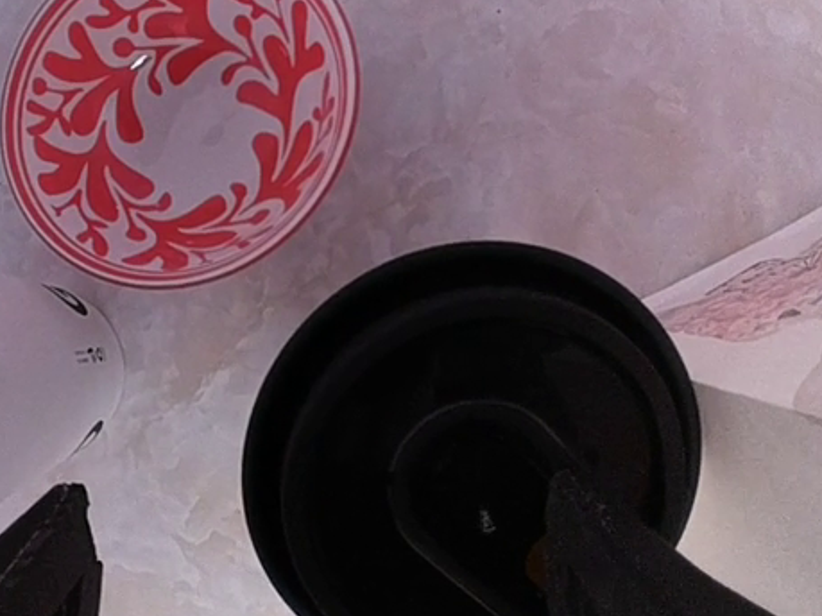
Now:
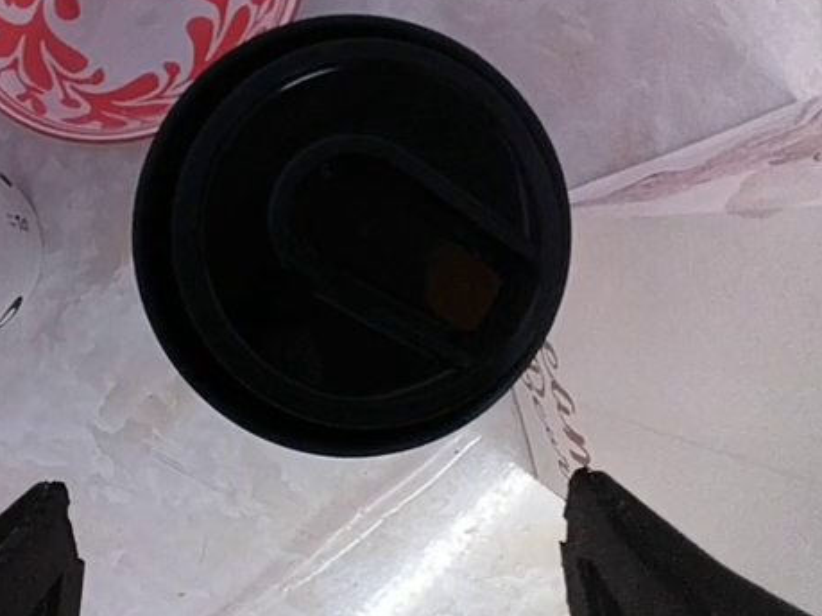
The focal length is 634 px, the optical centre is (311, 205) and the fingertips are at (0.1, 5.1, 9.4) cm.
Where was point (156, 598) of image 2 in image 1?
out of view
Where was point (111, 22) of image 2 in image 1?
[177, 141]
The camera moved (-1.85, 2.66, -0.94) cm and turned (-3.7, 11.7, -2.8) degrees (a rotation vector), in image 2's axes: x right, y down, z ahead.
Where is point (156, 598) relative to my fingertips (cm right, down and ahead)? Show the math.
Match in image 1: out of view, so can't triangulate
Depth ≈ 21.5 cm
Right of the camera ≈ -6.2 cm
Down from the camera ≈ 15.8 cm
Offset = (right, down, depth) − fingertips = (-6.2, 15.8, 21.5) − (0.1, 5.1, 9.4) = (-6.3, 10.7, 12.1) cm
Between the fingers? no
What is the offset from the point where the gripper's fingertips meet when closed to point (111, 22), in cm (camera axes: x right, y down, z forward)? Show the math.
Match in image 1: (177, 141)
Lens distortion: too large to triangulate
Depth ≈ 21.9 cm
Right of the camera ≈ -7.4 cm
Down from the camera ≈ -6.7 cm
Offset = (right, down, depth) − fingertips = (-7.4, -6.7, 21.9) − (0.1, 5.1, 9.4) = (-7.5, -11.8, 12.5) cm
Between the fingers? no
